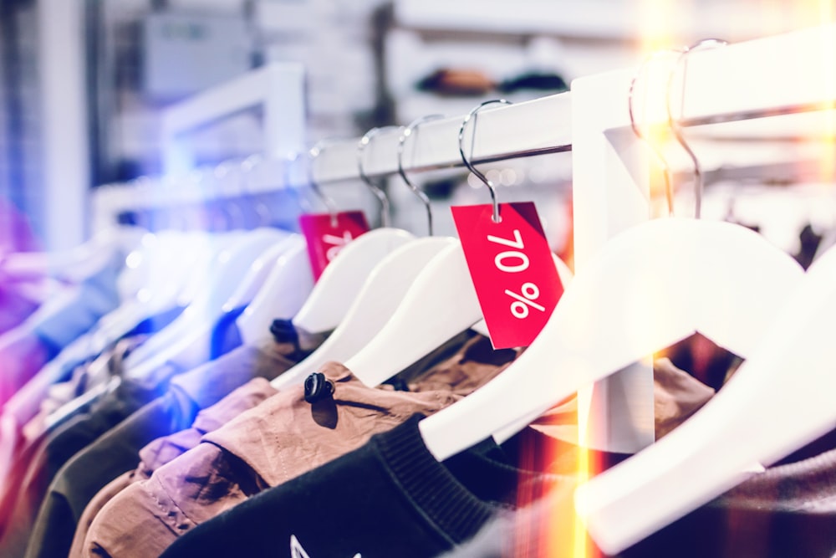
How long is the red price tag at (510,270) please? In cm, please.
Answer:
Somewhere around 10.4 cm.
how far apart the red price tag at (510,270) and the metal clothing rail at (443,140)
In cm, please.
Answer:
My estimate is 12.5 cm.
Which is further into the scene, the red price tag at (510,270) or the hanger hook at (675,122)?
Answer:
the red price tag
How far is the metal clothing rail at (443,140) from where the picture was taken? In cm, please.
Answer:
Its depth is about 92.4 cm.
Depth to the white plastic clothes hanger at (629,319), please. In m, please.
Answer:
0.719 m or so.
